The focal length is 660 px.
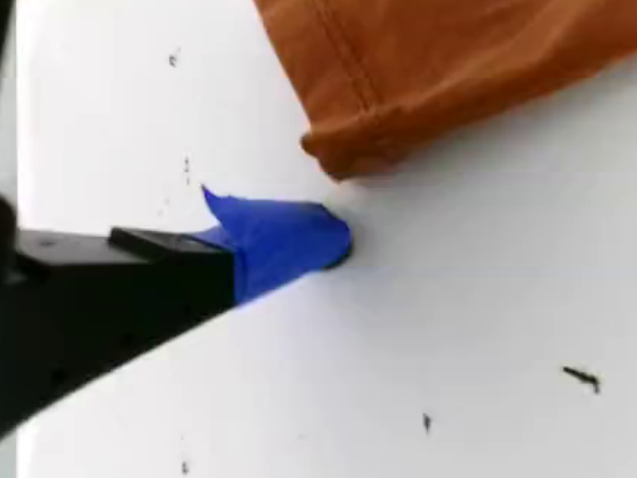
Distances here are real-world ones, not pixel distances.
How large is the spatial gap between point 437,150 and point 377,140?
1.4 centimetres

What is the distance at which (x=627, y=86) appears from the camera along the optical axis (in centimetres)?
12.8

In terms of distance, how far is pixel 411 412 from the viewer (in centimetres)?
15.6

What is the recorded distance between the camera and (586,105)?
132 millimetres

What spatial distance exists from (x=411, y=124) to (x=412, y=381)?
6.0cm

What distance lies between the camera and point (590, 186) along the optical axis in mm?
132

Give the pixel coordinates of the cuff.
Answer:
(340, 116)

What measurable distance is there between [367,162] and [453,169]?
0.073ft

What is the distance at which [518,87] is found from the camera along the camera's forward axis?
13.5 cm

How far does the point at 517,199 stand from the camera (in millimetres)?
141

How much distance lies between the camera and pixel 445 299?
0.151m

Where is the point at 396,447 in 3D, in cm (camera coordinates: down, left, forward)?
(5.0, -1.9, 15.9)

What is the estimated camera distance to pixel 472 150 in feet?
0.480

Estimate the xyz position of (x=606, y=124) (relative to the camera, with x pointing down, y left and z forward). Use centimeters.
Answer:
(-2.3, -5.8, 13.0)

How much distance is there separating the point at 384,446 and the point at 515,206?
66 millimetres
